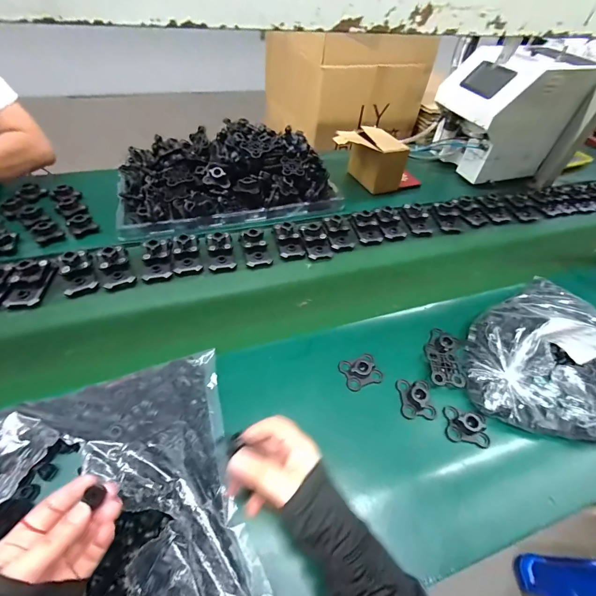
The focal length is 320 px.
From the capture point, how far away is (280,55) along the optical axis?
106.8 centimetres

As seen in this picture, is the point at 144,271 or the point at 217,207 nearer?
the point at 144,271

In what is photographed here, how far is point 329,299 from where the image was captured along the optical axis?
602 millimetres

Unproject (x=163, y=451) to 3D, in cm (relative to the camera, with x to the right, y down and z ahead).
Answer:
(-15.4, 17.6, 36.5)

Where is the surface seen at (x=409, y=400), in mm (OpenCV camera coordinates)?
(166, 153, 472)

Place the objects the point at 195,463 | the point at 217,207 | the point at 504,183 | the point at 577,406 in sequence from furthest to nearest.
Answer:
the point at 504,183
the point at 217,207
the point at 577,406
the point at 195,463

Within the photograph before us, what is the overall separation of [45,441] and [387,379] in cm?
47.3

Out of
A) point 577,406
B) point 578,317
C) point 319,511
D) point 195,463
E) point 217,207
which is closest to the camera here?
point 319,511

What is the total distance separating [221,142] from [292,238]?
0.31 metres

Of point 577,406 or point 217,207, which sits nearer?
point 577,406

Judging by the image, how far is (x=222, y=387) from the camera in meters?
0.55

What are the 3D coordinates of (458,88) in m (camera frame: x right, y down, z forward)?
(0.413, -0.537, 0.817)

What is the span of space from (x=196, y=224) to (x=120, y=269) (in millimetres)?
190

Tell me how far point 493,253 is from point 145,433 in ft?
2.53

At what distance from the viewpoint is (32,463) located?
1.180 feet

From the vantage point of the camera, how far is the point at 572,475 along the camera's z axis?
0.43 meters

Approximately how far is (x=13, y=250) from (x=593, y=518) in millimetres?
1693

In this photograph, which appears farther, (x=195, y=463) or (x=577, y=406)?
(x=577, y=406)

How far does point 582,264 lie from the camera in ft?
2.31

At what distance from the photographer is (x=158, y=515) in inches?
13.12

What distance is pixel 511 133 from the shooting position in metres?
0.80

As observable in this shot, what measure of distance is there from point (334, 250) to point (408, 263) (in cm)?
16.1

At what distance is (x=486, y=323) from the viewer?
0.51m
